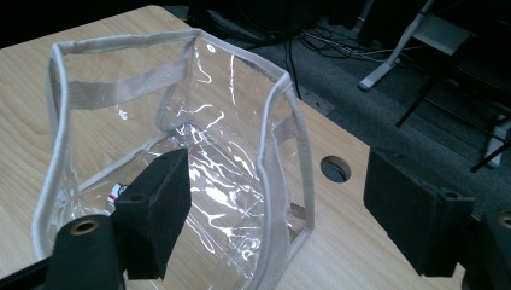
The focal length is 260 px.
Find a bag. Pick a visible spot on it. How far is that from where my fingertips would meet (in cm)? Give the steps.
Where the fingertips would meet: pixel (275, 160), depth ≈ 11.2 cm
Bag: pixel (134, 92), depth ≈ 28.5 cm
Forward = object depth - fingertip depth = 28.5 - 11.2 = 17.3 cm
Right of the fingertips ≈ -14.1 cm
Down from the fingertips ≈ -6.4 cm
Straight-line distance = √(forward² + right² + down²) = √(17.3² + (-14.1)² + (-6.4)²) = 23.2 cm
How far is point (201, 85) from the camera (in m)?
0.422
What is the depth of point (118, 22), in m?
0.536
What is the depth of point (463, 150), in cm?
142.4
